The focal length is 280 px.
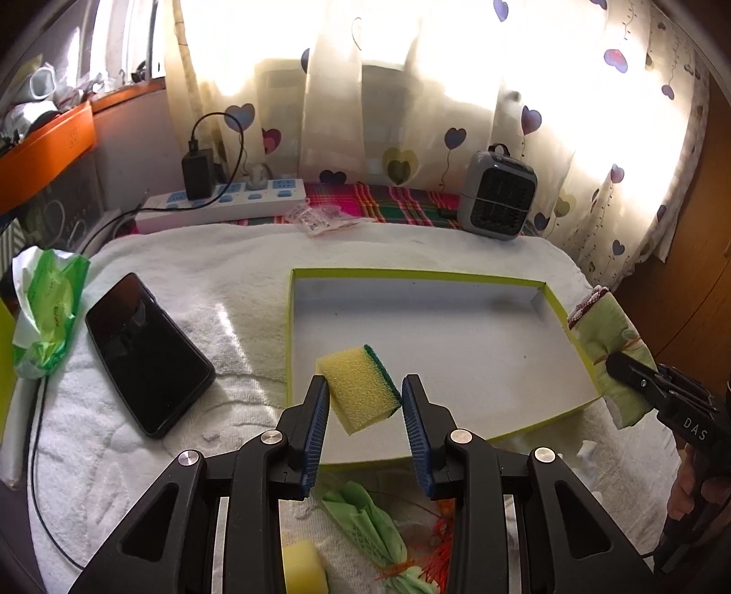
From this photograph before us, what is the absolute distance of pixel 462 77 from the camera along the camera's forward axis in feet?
1.022

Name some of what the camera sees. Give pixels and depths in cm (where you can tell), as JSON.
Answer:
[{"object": "black phone", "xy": [146, 352], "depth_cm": 16.8}, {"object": "power strip", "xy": [219, 206], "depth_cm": 31.5}, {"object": "green tied cloth", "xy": [370, 526], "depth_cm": 11.1}, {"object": "green packet", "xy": [44, 311]}, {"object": "empty yellow-green box lid", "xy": [425, 275], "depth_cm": 24.7}]

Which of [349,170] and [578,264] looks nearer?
[349,170]

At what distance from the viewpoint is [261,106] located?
316 mm

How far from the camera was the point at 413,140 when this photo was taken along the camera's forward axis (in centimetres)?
40.5

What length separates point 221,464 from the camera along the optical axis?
66 mm

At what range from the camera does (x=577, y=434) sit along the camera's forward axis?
0.191 meters

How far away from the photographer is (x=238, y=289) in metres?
0.234

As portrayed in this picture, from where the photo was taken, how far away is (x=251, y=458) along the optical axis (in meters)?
0.063

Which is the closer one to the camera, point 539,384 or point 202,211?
point 539,384

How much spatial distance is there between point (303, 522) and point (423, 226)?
373mm

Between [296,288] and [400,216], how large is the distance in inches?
9.64

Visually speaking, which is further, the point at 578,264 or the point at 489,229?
the point at 578,264

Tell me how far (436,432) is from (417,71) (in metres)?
0.478

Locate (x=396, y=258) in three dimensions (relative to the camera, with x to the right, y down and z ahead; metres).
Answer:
(0.036, -0.058, 0.305)

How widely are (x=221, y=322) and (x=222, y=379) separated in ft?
0.159

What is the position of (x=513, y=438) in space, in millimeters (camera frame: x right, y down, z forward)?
(119, 102, 186)

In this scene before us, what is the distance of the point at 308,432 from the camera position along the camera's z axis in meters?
0.077
